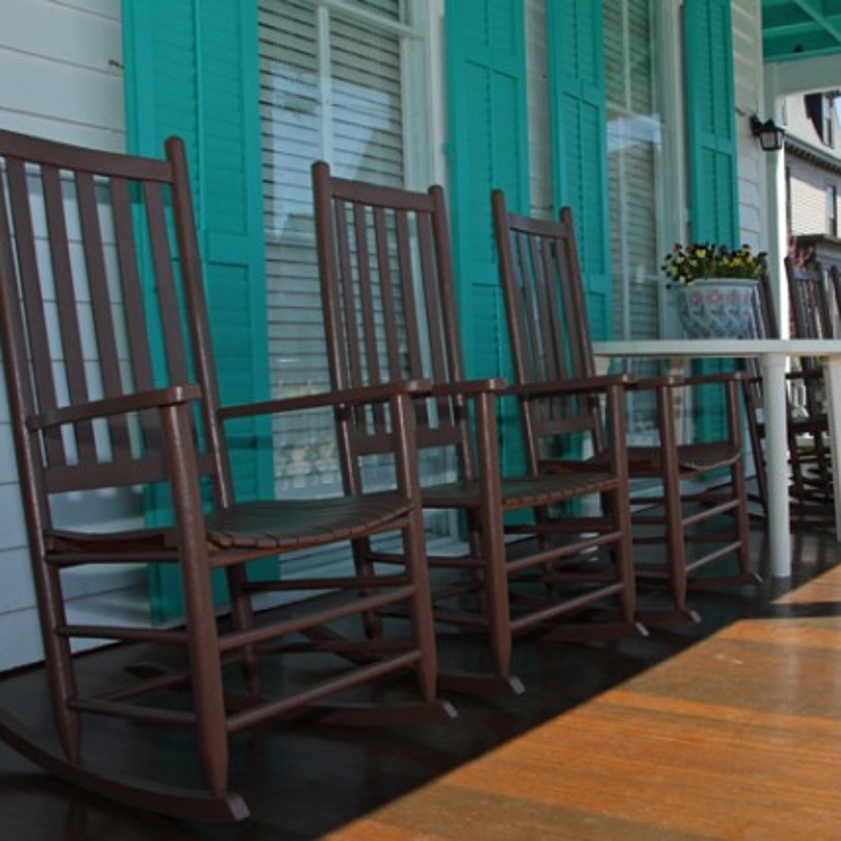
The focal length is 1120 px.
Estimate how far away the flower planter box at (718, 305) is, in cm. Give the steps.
Edges: (679, 307), (758, 307)
Actual size ≈ 27.9 cm
Size in the image = 758 - 679 = 79 px
Distance from the camera = focal length * actual size / size in the image = 1120 * 27.9 / 79 = 395.5 cm
